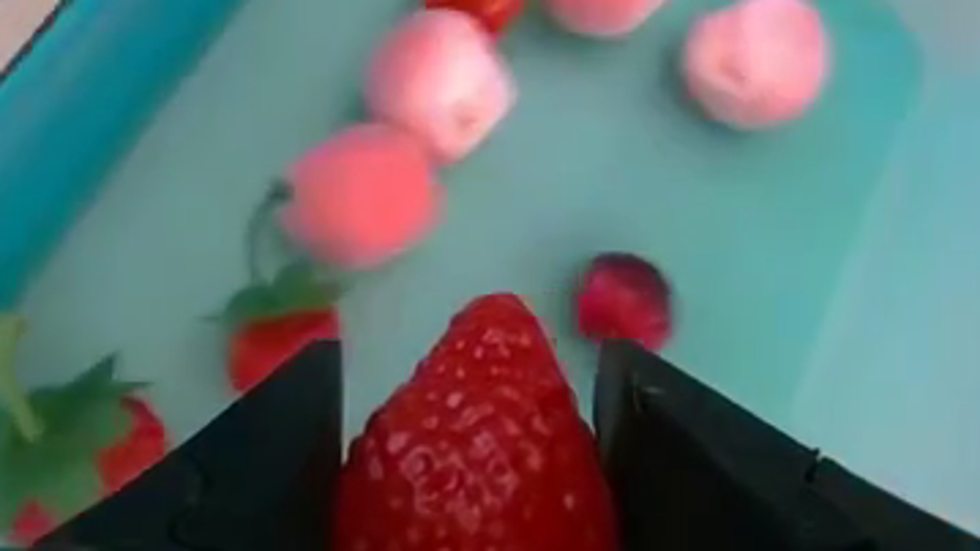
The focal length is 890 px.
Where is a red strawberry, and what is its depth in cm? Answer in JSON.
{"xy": [476, 500], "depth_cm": 8.2}
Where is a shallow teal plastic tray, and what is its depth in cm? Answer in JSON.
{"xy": [894, 241], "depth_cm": 24.0}
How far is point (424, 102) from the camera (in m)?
0.18
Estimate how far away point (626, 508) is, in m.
0.09
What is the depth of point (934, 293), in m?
0.24
